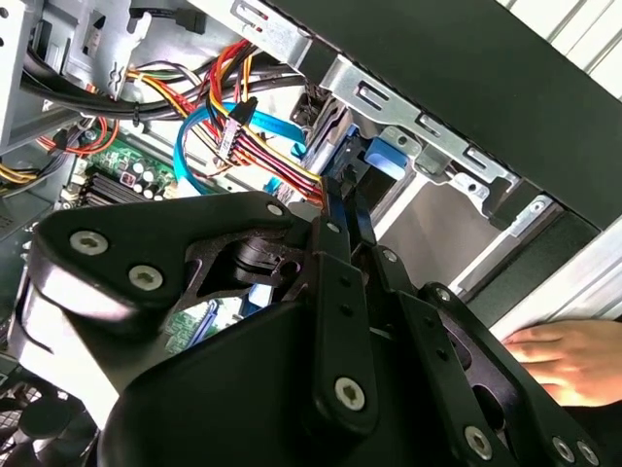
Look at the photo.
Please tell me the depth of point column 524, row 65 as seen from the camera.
Approximately 12.0 centimeters
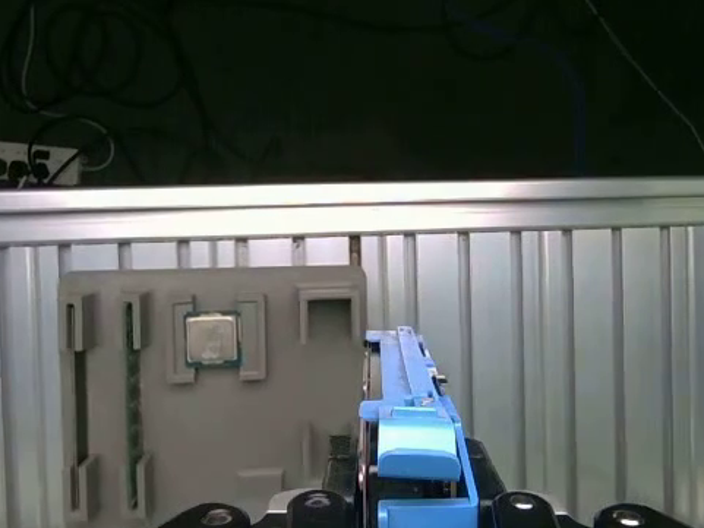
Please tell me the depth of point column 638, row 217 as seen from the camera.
Approximately 43.2 centimeters
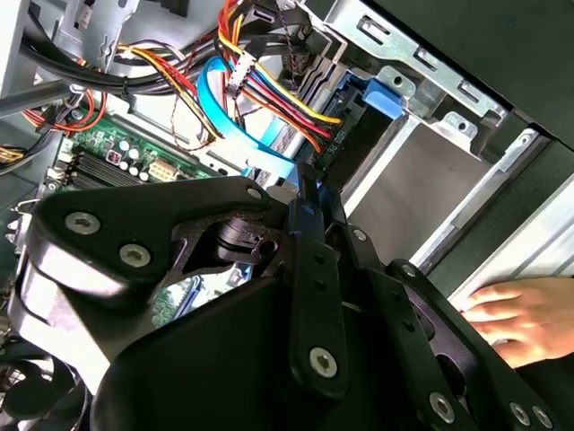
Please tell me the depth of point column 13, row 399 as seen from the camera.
Approximately 29.0 centimeters
